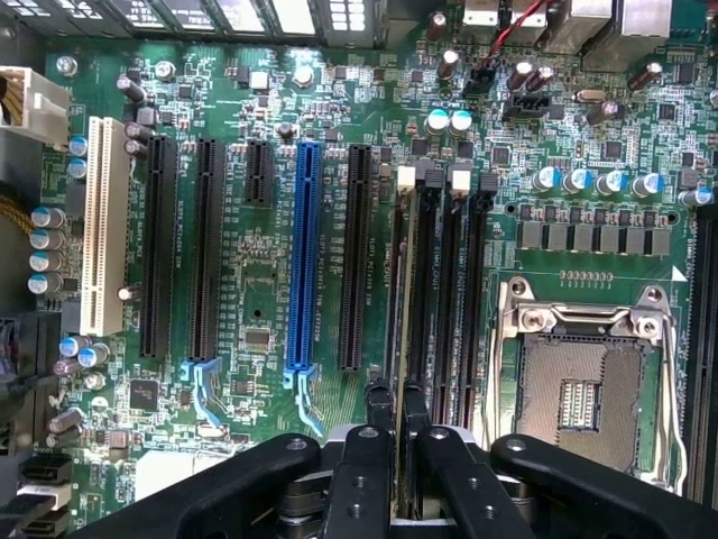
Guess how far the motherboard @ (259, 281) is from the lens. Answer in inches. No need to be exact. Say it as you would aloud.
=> Seven inches.
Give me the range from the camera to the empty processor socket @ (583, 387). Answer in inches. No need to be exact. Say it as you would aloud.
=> Seven inches.
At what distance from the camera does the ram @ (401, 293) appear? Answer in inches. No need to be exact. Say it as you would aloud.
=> Seven inches.
